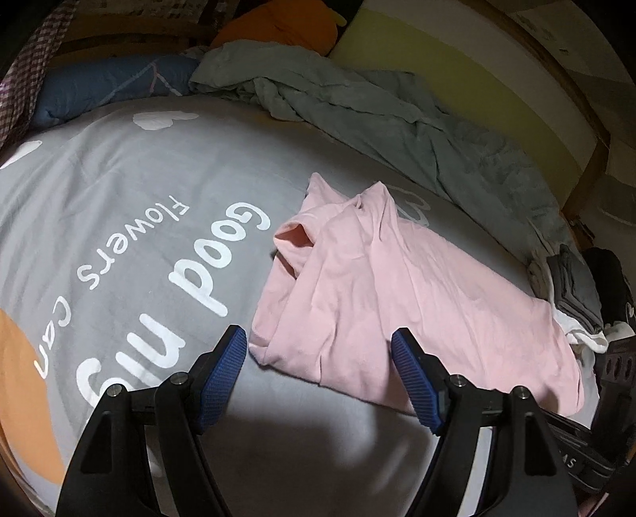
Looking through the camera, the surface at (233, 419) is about 0.08 m away.
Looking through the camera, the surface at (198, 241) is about 0.14 m away.
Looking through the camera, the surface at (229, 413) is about 0.08 m away.
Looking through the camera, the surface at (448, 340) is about 0.15 m away.
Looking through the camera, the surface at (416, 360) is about 0.09 m away.
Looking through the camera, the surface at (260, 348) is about 0.11 m away.
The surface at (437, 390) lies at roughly 0.07 m from the camera.
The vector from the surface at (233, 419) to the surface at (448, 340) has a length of 0.15 m.
